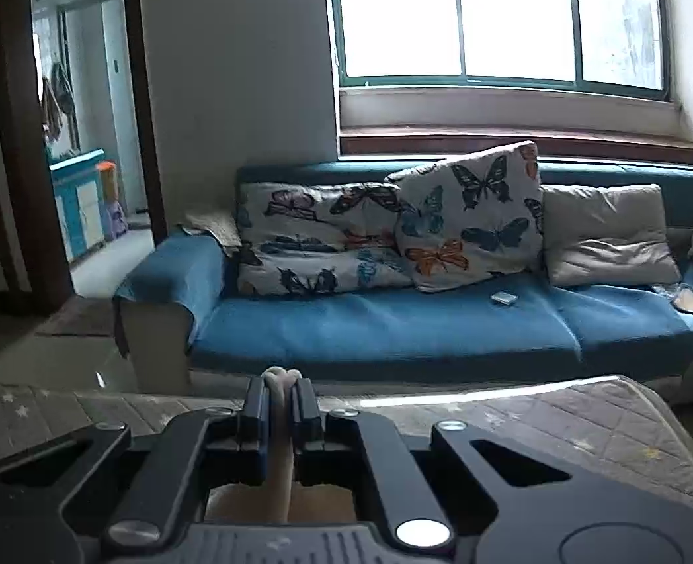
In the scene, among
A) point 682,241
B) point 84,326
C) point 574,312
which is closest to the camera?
point 574,312

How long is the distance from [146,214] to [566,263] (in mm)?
3577

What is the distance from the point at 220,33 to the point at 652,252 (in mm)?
1905

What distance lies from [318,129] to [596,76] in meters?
1.750

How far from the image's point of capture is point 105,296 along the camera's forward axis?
8.065 ft

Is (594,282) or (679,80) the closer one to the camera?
(594,282)

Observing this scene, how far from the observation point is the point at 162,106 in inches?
73.61

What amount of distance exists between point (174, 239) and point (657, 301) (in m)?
1.669

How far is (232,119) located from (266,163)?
231 mm

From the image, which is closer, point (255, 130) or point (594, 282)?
point (594, 282)

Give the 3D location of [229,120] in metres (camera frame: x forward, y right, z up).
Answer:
(1.898, -0.467, 0.661)

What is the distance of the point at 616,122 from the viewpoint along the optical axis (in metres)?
2.368

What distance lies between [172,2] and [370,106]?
1124 millimetres

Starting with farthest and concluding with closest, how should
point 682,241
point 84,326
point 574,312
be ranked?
point 84,326, point 682,241, point 574,312

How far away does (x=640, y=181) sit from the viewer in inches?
71.55

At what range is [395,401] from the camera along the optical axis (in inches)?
23.20

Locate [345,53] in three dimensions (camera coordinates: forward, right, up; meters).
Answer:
(2.438, 0.022, 1.219)

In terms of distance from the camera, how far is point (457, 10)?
232.6 cm

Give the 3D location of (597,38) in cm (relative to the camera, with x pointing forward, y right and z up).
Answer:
(231.8, 149.9, 136.8)

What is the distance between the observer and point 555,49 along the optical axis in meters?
2.373

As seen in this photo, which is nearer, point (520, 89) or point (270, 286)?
point (270, 286)

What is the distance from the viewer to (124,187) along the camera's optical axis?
393.5 cm

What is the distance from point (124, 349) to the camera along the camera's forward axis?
1.307 m
